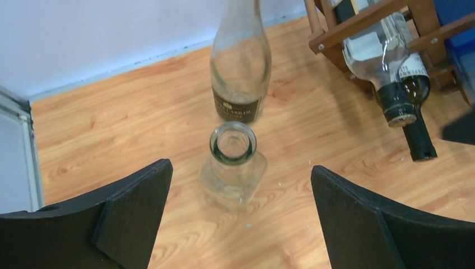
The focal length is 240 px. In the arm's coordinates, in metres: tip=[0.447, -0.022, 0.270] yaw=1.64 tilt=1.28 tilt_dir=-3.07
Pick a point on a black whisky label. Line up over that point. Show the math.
Black whisky label: pixel (240, 112)
Where the gripper would land: (240, 167)
Gap right in the image ≈ -0.007 m
Gap up in the image ≈ 0.130 m
Image right, in the arm's axes = (cos(yaw), sin(yaw)) = (cos(1.64), sin(1.64)) = (-0.069, 0.998)
Image up, in the arm's axes = (-sin(yaw), cos(yaw)) = (-0.998, -0.069)
Move = gap right × image right + gap up × image up = -0.007 × (-0.069, 0.998) + 0.130 × (-0.998, -0.069) = (-0.129, -0.016) m
New position = tip + move = (0.447, -0.022) + (-0.129, -0.016) = (0.318, -0.038) m
Length of the move = √((-0.129)² + (-0.016)²) = 0.130 m
Lined up before moving (within 0.02 m)? 0.130 ≥ 0.02, so no
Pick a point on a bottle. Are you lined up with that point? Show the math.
Bottle: pixel (240, 61)
Where the gripper would land: (240, 167)
Gap right in the image ≈ -0.005 m
Gap up in the image ≈ 0.143 m
Image right, in the arm's axes = (cos(yaw), sin(yaw)) = (cos(1.64), sin(1.64)) = (-0.069, 0.998)
Image up, in the arm's axes = (-sin(yaw), cos(yaw)) = (-0.998, -0.069)
Move = gap right × image right + gap up × image up = -0.005 × (-0.069, 0.998) + 0.143 × (-0.998, -0.069) = (-0.142, -0.015) m
New position = tip + move = (0.447, -0.022) + (-0.142, -0.015) = (0.305, -0.037) m
Length of the move = √((-0.142)² + (-0.015)²) = 0.143 m
Lined up (within 0.02 m)? 0.143 ≥ 0.02, so no
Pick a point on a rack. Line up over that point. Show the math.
Rack: pixel (419, 12)
Where the gripper would land: (240, 167)
Gap right in the image ≈ 0.198 m
Gap up in the image ≈ 0.201 m
Image right, in the arm's axes = (cos(yaw), sin(yaw)) = (cos(1.64), sin(1.64)) = (-0.069, 0.998)
Image up, in the arm's axes = (-sin(yaw), cos(yaw)) = (-0.998, -0.069)
Move = gap right × image right + gap up × image up = 0.198 × (-0.069, 0.998) + 0.201 × (-0.998, -0.069) = (-0.214, 0.184) m
New position = tip + move = (0.447, -0.022) + (-0.214, 0.184) = (0.233, 0.162) m
Length of the move = √((-0.214)² + 0.184²) = 0.282 m
Lined up before moving (within 0.02 m)? 0.282 ≥ 0.02, so no
